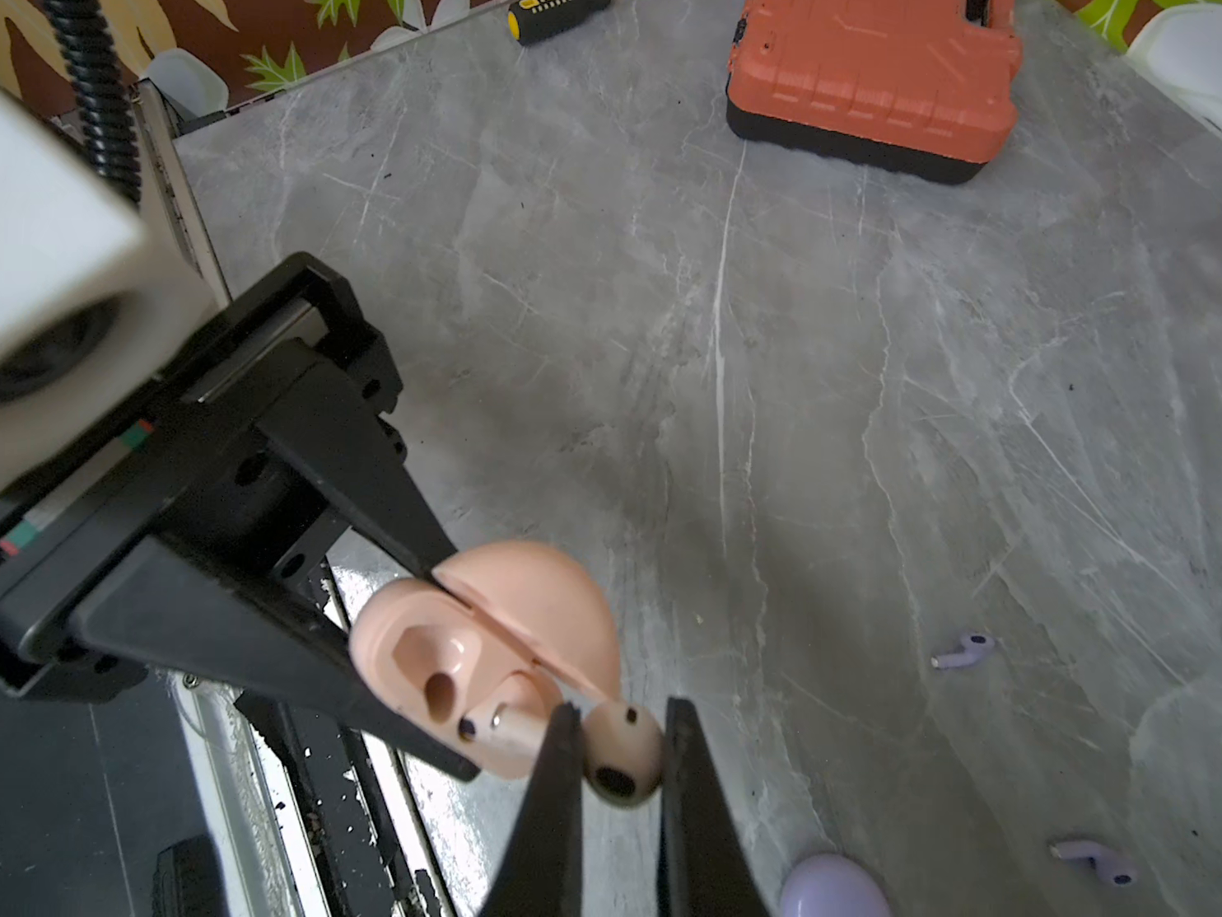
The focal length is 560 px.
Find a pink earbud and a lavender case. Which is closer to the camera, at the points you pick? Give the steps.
Pink earbud: pixel (623, 757), depth ≈ 8.9 cm
Lavender case: pixel (833, 886), depth ≈ 24.9 cm
Comparison: 8.9 < 24.9
Answer: pink earbud
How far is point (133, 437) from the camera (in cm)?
11.2
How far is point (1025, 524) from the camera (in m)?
0.326
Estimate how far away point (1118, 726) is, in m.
0.288
